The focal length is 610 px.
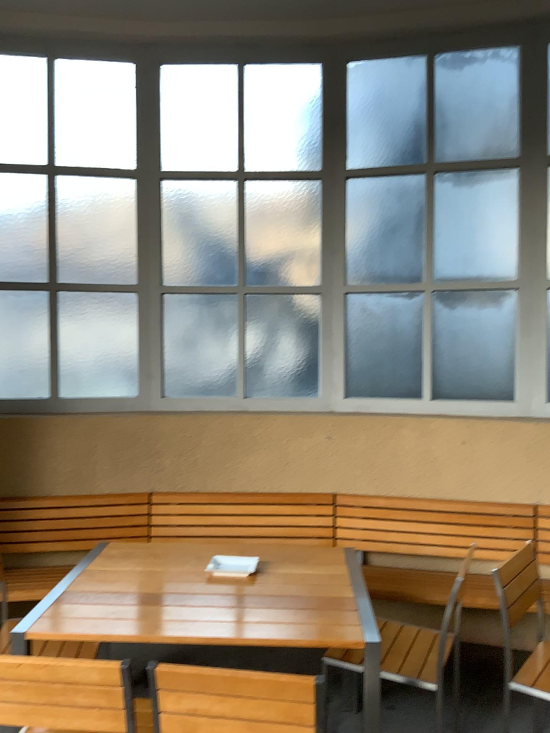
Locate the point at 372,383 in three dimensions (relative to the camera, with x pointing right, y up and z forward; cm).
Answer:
(60, -15, 375)

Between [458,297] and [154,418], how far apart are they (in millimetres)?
1947

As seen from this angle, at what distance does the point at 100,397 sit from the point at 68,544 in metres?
0.86

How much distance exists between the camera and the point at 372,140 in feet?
12.2

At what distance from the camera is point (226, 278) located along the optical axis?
3.79m

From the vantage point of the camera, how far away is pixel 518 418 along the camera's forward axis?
3.46 m

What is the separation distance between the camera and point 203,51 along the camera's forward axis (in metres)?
3.69

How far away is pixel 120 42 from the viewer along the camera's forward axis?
143 inches

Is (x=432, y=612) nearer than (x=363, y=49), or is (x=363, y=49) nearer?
(x=432, y=612)

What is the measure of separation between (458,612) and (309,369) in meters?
1.62

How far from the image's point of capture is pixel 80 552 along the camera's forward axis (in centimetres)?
347

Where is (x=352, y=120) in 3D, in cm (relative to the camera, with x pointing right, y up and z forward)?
(48, 146, 375)

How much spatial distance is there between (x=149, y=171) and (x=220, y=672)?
2.97 meters

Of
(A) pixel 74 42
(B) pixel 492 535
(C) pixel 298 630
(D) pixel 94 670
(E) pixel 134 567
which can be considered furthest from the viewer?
(A) pixel 74 42

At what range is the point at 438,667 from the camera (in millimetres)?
2408

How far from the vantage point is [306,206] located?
3.77 meters

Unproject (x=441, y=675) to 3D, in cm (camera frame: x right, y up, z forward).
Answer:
(85, -161, 310)

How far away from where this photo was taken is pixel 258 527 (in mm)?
3535

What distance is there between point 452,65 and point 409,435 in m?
2.17

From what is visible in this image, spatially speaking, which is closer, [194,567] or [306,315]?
[194,567]

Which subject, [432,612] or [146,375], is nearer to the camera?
[432,612]

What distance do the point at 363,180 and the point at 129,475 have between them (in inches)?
89.1

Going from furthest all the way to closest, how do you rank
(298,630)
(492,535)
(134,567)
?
(492,535)
(134,567)
(298,630)
